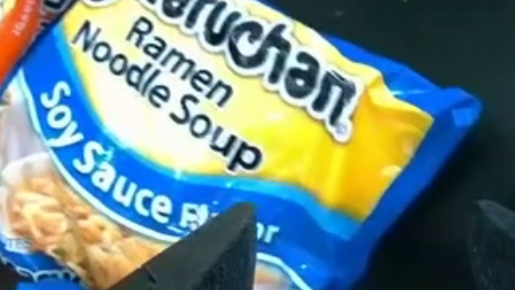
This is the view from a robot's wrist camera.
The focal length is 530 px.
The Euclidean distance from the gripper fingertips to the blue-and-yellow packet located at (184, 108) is 6.3 cm.
